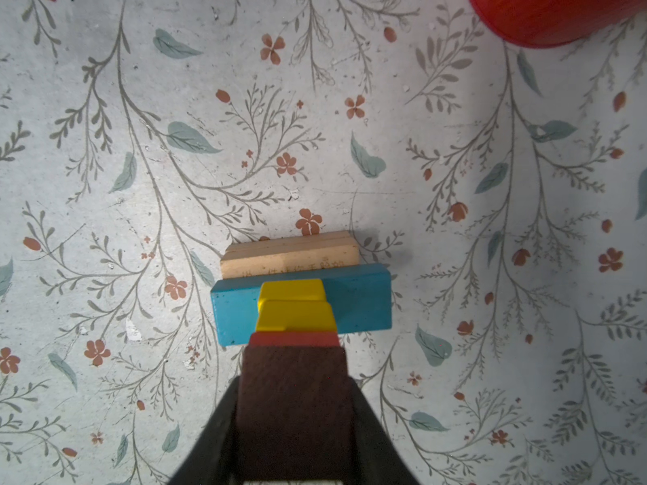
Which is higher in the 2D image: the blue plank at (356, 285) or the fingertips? The blue plank at (356, 285).
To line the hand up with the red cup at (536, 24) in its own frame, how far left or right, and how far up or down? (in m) 0.121 metres right / 0.115 metres up.
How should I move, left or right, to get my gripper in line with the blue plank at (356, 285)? Right.
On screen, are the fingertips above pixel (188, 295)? No.
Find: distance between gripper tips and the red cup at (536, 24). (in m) ~0.195 metres.
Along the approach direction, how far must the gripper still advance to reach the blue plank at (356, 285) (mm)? ~48 millimetres.
